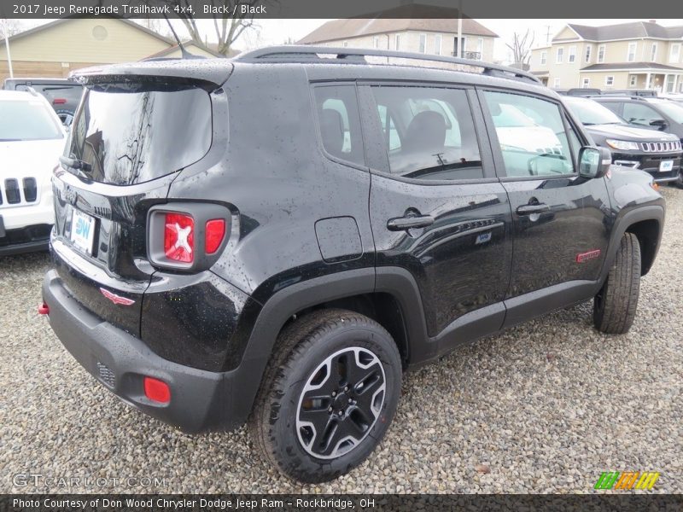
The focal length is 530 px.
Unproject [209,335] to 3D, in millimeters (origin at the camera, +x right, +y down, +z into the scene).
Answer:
(-485, 294, 1948)

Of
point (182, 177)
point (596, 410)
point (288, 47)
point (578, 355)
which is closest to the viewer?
point (182, 177)

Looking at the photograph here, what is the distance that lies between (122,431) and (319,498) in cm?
112

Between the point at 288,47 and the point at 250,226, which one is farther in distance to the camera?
the point at 288,47

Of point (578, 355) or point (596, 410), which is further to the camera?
point (578, 355)

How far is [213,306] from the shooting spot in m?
1.93

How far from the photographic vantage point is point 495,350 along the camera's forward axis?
3.66 meters

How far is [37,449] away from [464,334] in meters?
2.22

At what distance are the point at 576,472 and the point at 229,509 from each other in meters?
1.62

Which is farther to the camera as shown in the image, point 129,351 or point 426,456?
point 426,456

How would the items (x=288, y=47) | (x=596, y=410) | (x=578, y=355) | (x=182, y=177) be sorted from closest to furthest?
(x=182, y=177) → (x=288, y=47) → (x=596, y=410) → (x=578, y=355)

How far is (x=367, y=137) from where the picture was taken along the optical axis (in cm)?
237

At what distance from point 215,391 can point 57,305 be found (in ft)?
3.26

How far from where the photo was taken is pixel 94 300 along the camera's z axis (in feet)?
7.25

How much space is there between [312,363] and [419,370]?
4.65ft

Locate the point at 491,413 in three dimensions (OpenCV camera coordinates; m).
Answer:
(0.84, 0.88, 2.96)

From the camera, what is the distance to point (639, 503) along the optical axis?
7.70ft

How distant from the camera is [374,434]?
2.51 metres

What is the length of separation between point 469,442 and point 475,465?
0.56 feet

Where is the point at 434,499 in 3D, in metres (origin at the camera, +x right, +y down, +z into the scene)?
(0.41, 1.08, 2.35)

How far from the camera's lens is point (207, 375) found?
6.49ft

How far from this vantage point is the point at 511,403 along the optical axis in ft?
10.0

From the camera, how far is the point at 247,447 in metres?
2.64
